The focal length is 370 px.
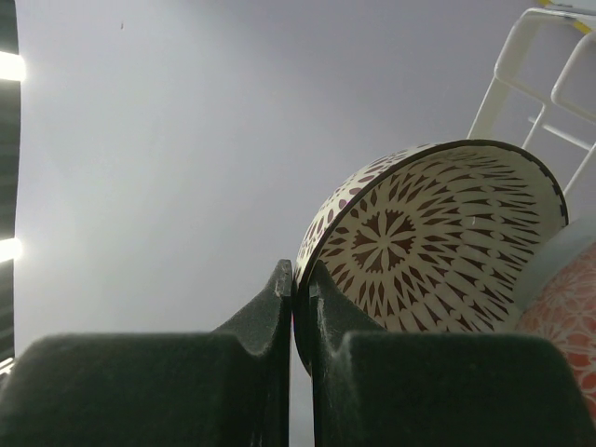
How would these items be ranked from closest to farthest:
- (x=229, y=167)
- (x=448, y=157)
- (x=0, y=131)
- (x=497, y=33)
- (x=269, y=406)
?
(x=269, y=406)
(x=448, y=157)
(x=497, y=33)
(x=229, y=167)
(x=0, y=131)

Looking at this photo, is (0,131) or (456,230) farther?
(0,131)

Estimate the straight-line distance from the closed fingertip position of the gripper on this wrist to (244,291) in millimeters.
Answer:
425

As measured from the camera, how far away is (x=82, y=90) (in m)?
0.575

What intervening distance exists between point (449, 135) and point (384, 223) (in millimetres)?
285

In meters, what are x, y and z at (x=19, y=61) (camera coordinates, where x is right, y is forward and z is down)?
(-0.481, 0.609, -0.281)

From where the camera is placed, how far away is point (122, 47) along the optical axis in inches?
20.78

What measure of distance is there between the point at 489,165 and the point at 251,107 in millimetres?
385

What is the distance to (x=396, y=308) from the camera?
0.598 feet

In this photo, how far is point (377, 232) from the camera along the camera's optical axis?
174 millimetres

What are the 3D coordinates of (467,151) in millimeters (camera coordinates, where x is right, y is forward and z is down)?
(64, 143, -30)

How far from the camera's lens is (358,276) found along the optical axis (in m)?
0.177

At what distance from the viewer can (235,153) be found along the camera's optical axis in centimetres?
50.8

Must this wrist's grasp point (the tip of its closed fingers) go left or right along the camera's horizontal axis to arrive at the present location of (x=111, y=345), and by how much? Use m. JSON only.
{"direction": "left", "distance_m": 0.017}

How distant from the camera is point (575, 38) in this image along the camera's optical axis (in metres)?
0.346

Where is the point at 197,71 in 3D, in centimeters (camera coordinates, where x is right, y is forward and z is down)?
(-14.5, 49.6, -21.5)

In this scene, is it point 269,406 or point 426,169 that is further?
point 426,169

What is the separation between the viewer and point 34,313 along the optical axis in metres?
0.766

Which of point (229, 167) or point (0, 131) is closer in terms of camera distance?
point (229, 167)

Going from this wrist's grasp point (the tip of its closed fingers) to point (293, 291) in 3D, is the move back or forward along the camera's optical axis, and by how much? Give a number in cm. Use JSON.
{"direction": "back", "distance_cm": 2.8}

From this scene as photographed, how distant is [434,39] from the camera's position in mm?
390

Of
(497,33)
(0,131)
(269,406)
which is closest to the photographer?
(269,406)

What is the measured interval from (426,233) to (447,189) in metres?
0.024

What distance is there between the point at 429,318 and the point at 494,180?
0.073 metres

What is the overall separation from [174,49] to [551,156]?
0.485 meters

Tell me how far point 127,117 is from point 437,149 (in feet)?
1.810

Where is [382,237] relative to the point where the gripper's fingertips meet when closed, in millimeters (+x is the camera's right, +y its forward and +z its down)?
(39, 26, -11)
